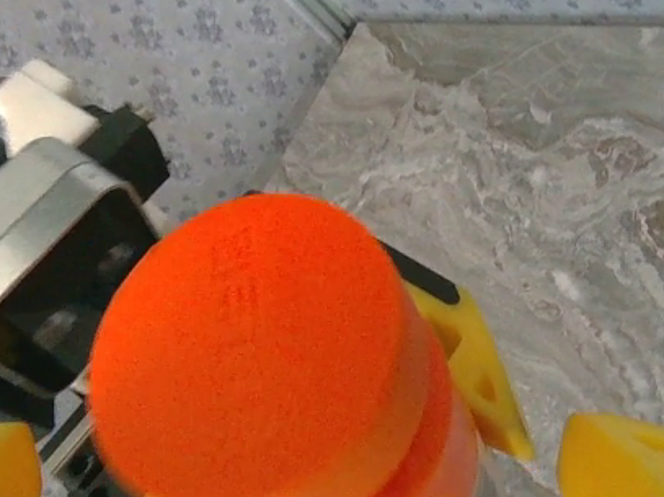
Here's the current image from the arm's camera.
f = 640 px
Q: Looking at this photo, what's the depth of the spot at [491, 163]?
A: about 633mm
Q: Say the depth of the spot at [221, 158].
A: about 872mm
Q: How far is the cap near [248, 362] from me, looking through this camera?
A: about 84mm
Q: How far is the spot at [90, 188] away from the cap near [248, 362]?
A: about 55mm
